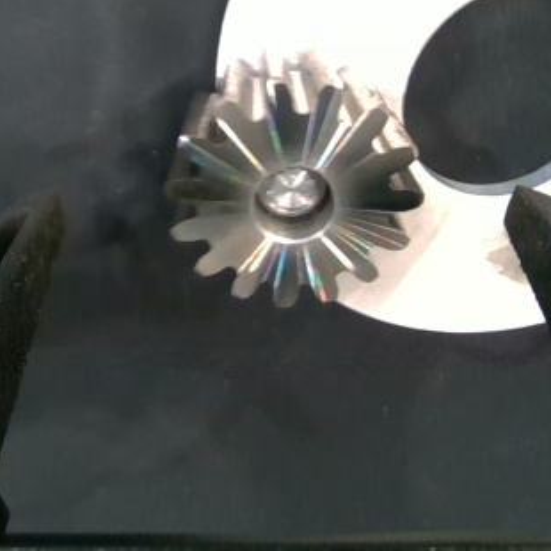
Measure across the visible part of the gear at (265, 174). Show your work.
Real size ≈ 4.4 cm
Edge pixels: (179, 147), (397, 217)
Size in the image = √((397 − 179)² + (217 − 147)²) = 229 px
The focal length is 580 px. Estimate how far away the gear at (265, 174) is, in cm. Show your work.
Distance from the camera = focal length × real size / size in the image = 580 × 4.4 / 229 = 11.1 cm
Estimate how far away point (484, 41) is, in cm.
13.6
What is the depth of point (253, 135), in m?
0.10
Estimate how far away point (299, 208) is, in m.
0.12
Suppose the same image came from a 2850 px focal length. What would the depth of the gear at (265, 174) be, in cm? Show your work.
Distance from the camera = focal length × real size / size in the image = 2850 × 4.4 / 229 = 54.8 cm
